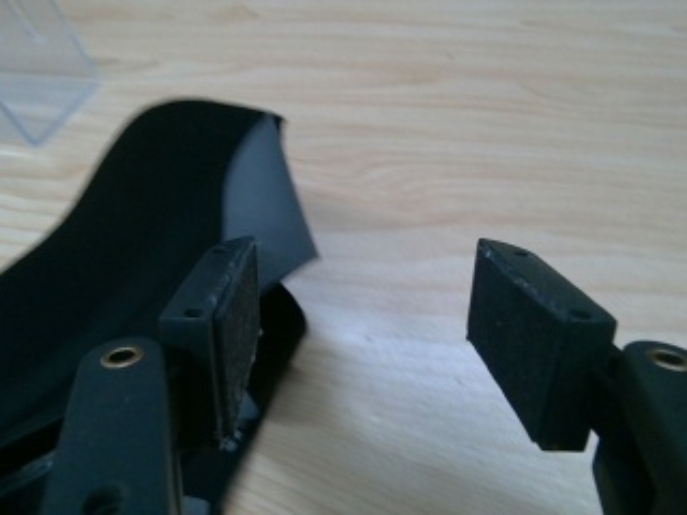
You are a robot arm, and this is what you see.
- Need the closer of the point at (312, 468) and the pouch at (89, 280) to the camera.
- the point at (312, 468)
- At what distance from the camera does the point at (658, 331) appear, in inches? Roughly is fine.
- 6 inches
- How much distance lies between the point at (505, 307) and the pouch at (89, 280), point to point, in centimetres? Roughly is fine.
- 18 centimetres
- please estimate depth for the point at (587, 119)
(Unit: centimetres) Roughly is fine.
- 22 centimetres
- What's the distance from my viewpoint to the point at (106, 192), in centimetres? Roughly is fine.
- 22 centimetres
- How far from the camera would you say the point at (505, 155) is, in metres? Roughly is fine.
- 0.21 metres
